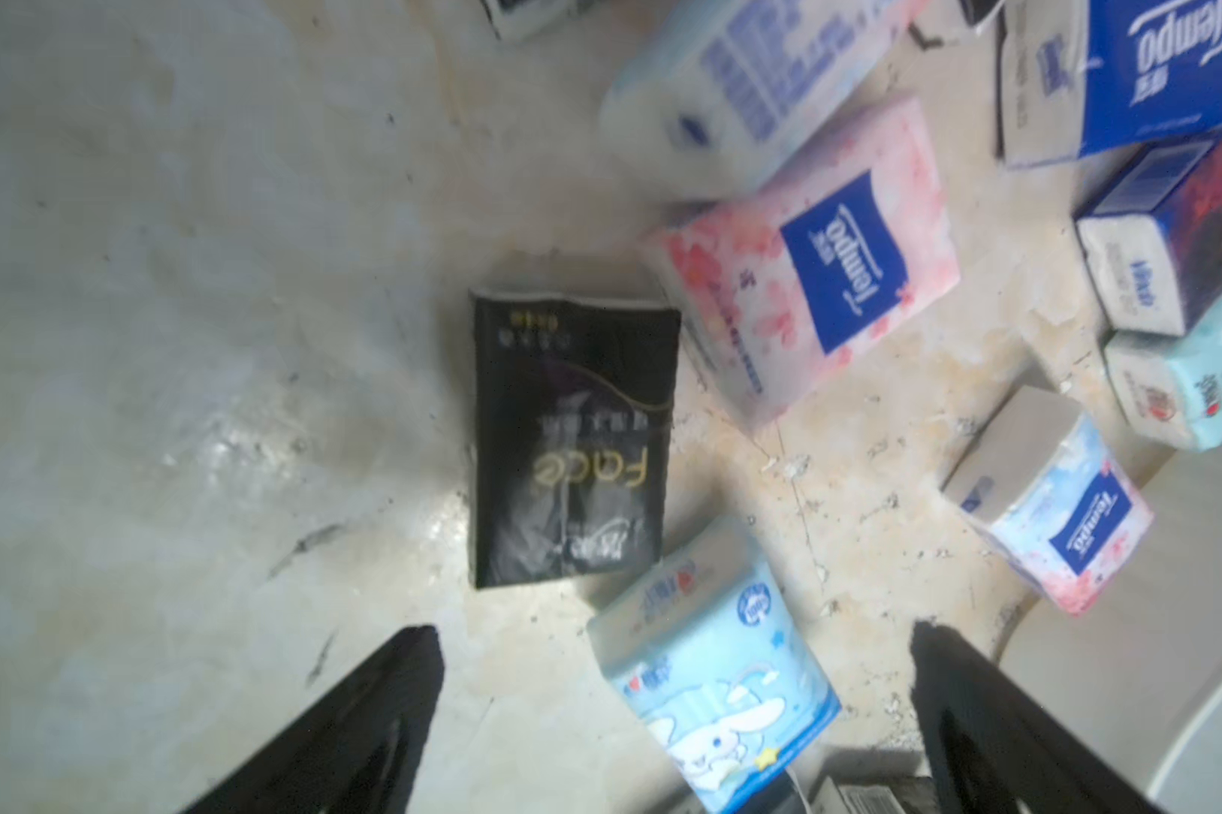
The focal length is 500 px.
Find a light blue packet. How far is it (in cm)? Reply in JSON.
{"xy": [713, 684], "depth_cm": 13.6}
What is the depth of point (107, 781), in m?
0.115
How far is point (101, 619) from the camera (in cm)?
10.8
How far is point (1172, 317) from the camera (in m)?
0.184
